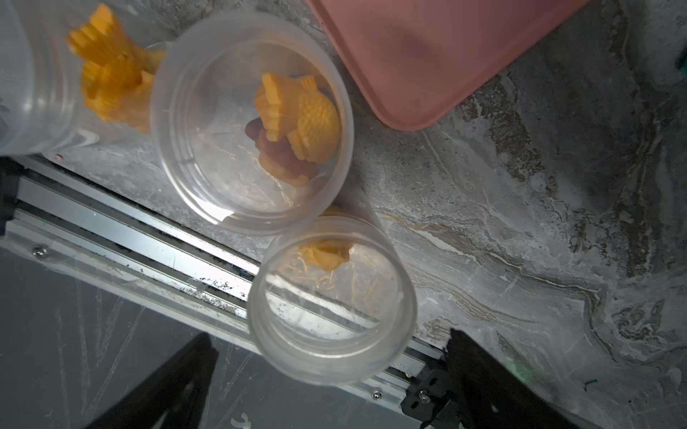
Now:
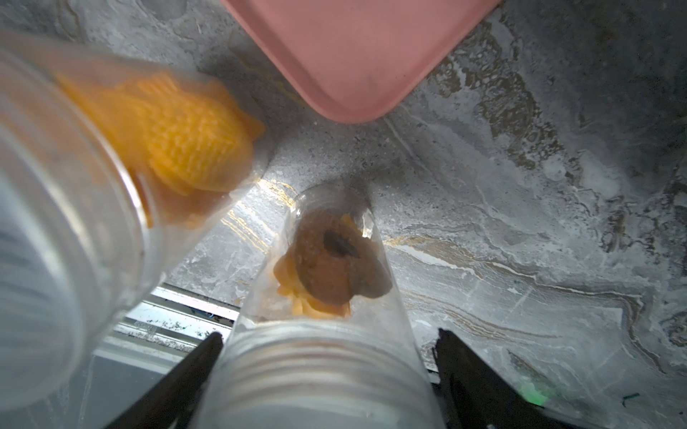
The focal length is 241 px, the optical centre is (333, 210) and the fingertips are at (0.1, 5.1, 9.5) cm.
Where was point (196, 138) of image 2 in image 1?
[320, 121]
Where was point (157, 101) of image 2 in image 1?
[308, 93]
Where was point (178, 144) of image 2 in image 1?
[312, 123]
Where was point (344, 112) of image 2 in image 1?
[395, 122]
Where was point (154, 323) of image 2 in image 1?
[206, 281]
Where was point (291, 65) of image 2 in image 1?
[364, 84]
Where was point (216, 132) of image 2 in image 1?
[329, 119]
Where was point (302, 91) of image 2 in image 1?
[371, 102]
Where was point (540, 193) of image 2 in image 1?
[527, 200]
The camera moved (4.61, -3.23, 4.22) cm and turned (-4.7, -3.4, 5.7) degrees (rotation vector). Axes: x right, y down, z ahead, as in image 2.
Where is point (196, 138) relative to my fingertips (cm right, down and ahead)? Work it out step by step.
Match in image 1: (320, 121)
Lens distortion: small
With the camera's turn undone = (320, 121) rotated by (4.7, 3.4, -5.7) degrees = (324, 99)
Shift in x = 324 − 196 = 128 px
Pixels from centre = 324 − 333 = -9 px
Depth = (focal length × move right − pixels from centre × move ahead) / shift = (241 × 4.61 − (-9) × 4.22) / 128 = (1111.01 − (-37.98)) / 128 = 1148.99 / 128 = 9.0 cm
Right of the camera ≈ -5.1 cm
Down from the camera ≈ -2.5 cm
From the fingertips = (right, down, depth) − fingertips = (-5.1, -2.5, 9.0) − (0.1, 5.1, 9.5) = (-5.2, -7.6, -0.5) cm
Between the fingers? no
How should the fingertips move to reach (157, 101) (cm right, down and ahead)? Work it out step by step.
Match in image 1: (308, 93)
Lens distortion: small
With the camera's turn undone = (308, 93) rotated by (4.7, 3.4, -5.7) degrees = (309, 71)
Shift in x = 309 − 157 = 152 px
Pixels from centre = 309 − 333 = -24 px
Depth = (focal length × move right − pixels from centre × move ahead) / shift = (241 × 4.61 − (-24) × 4.22) / 152 = (1111.01 − (-101.28)) / 152 = 1212.29 / 152 = 8.0 cm
Right of the camera ≈ -5.8 cm
Down from the camera ≈ -3.3 cm
From the fingertips = (right, down, depth) − fingertips = (-5.8, -3.3, 8.0) − (0.1, 5.1, 9.5) = (-5.9, -8.4, -1.5) cm
Between the fingers? no
